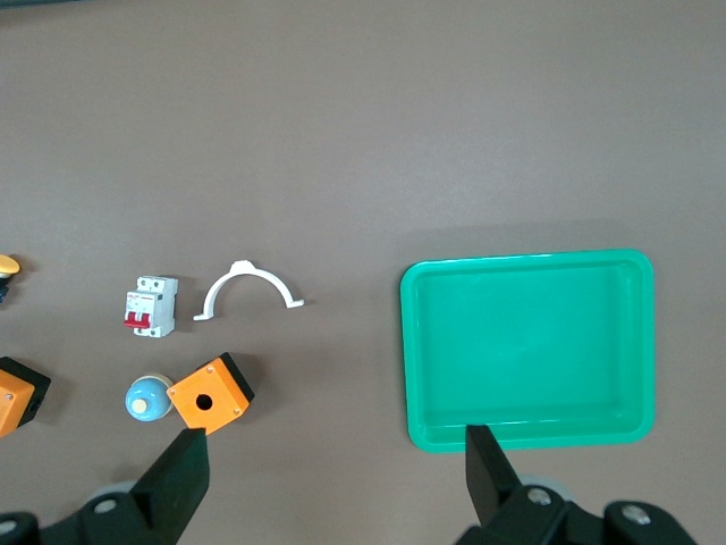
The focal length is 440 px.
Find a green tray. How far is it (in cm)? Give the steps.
Pixel: (522, 259)
Edges: (403, 358), (655, 344)
Apparent size = √((655 − 403)² + (358 − 344)²) = 252 px
Actual size ≈ 33.4 cm
Depth = focal length × actual size / apparent size = 440 × 33.4 / 252 = 58.3 cm
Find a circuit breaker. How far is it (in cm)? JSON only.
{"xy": [151, 308], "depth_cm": 55.3}
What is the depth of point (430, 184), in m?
0.594
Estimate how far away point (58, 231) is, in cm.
61.2
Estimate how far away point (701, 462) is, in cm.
61.9
